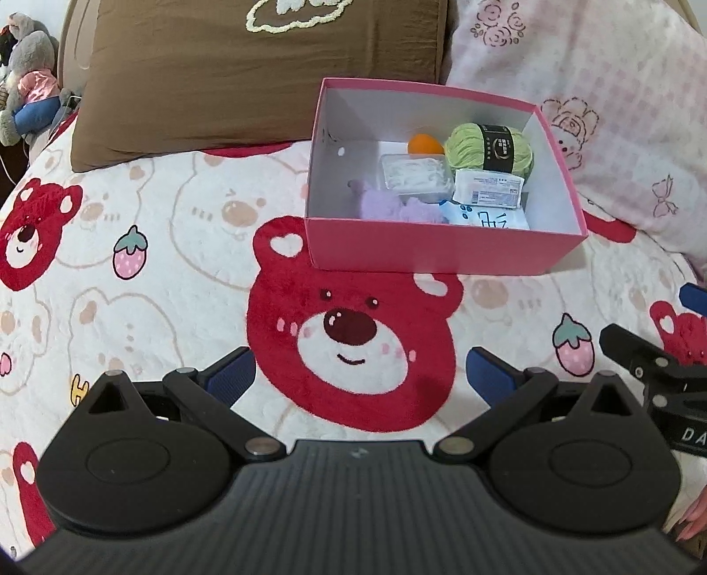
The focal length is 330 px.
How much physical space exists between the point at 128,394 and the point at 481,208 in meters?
0.389

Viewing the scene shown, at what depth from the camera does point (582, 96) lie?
0.320 m

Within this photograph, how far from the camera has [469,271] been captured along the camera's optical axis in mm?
356

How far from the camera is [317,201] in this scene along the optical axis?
0.292 m

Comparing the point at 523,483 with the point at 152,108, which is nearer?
the point at 523,483

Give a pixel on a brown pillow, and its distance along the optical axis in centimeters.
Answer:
[261,75], 35.2 centimeters

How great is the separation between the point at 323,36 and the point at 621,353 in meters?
0.420

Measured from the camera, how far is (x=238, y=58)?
1.113ft

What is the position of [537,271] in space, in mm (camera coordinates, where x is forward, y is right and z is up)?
(351, 215, 3)

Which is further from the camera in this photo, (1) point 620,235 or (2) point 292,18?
(1) point 620,235

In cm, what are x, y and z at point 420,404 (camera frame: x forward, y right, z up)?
(29.5, 6.1, -12.4)

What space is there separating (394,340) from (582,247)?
0.299 meters

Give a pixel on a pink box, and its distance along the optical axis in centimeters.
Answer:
(442, 252), 31.1 centimeters

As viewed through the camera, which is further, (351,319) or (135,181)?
(135,181)

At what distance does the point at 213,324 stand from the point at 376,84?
1.058 ft

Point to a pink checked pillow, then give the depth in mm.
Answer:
(597, 97), 311 mm

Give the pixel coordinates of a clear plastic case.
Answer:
(416, 177)

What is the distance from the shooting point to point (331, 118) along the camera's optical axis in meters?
0.390

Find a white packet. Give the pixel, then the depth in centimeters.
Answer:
(488, 188), 36.3 centimeters

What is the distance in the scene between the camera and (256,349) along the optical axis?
1.009 ft

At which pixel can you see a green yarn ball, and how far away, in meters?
[488, 148], 0.356 meters

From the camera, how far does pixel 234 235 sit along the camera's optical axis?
368 mm

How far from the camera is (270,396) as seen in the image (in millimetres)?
286
